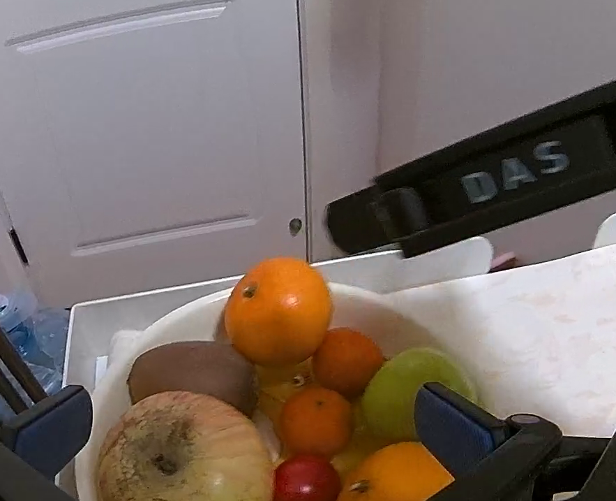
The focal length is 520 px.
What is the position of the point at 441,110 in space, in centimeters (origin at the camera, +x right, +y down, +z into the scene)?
(25.8, -26.6, 95.3)

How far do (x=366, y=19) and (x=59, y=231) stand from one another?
2.979 feet

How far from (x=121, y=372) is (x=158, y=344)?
27mm

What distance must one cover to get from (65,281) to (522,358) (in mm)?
1291

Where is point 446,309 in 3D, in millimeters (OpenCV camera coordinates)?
(91, 38, 332)

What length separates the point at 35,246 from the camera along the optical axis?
1.221 m

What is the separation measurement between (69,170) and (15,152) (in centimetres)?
13.9

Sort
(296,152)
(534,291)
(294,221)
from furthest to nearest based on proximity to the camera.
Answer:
(294,221) > (296,152) > (534,291)

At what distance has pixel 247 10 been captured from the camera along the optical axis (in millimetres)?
1019

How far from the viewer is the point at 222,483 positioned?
17.6 centimetres

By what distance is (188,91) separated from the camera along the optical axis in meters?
1.097

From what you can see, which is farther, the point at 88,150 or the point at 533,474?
the point at 88,150

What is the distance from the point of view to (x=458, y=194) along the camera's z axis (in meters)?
0.117

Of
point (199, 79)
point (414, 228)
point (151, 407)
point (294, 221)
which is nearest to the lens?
point (414, 228)

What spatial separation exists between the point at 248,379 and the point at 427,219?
15.7 cm

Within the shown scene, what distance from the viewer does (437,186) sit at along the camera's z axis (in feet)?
0.390

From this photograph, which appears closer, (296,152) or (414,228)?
(414,228)

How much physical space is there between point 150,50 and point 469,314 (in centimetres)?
93.6

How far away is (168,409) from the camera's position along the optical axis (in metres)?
0.194

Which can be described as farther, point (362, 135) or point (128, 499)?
point (362, 135)

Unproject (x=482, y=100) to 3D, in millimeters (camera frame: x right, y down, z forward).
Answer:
(293, -247, 809)

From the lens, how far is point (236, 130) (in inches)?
46.82

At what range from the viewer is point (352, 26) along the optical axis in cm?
109.7
